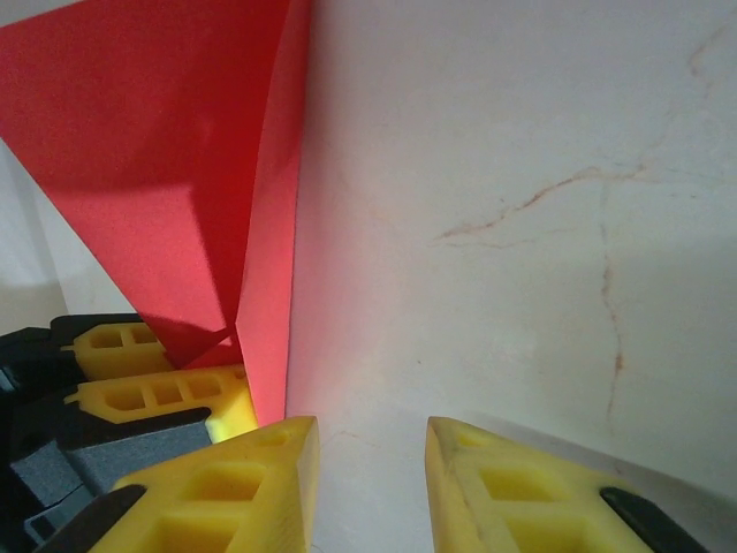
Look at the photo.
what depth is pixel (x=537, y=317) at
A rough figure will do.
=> ~9 cm.
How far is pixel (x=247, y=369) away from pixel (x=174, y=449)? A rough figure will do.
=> ~3 cm.
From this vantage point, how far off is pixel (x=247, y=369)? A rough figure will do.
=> ~14 cm.
